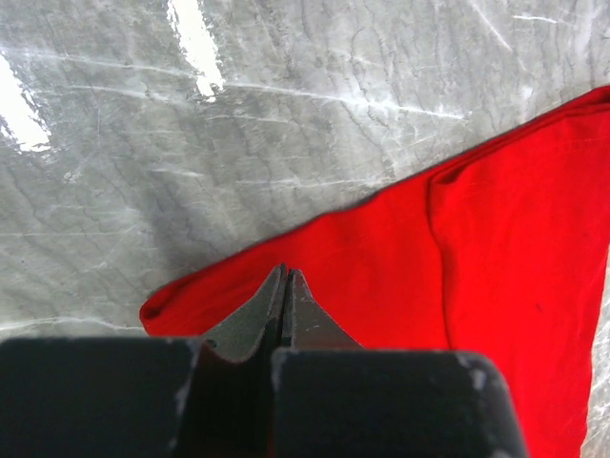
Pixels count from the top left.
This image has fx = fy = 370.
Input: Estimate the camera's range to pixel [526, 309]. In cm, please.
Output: 26.8 cm from the camera.
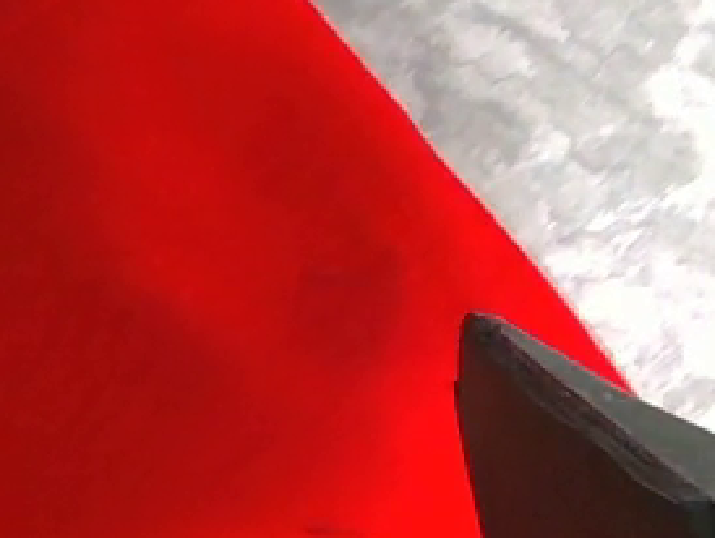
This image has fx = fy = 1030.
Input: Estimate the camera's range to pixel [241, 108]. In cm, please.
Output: 15.3 cm from the camera.
